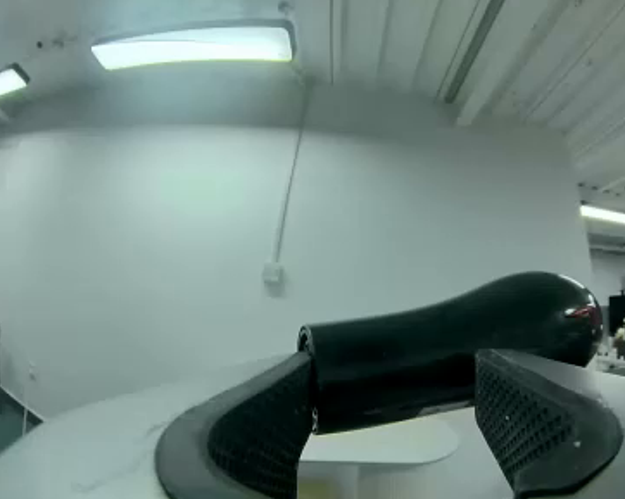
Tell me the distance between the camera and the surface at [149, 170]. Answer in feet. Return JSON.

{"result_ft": 5.1}

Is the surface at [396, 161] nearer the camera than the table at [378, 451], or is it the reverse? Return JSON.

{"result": "table at [378, 451]"}

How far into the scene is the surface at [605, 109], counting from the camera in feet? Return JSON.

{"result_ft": 2.9}

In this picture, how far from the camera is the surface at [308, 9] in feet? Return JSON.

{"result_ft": 3.4}

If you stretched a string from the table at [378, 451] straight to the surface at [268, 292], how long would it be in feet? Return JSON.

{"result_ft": 2.7}

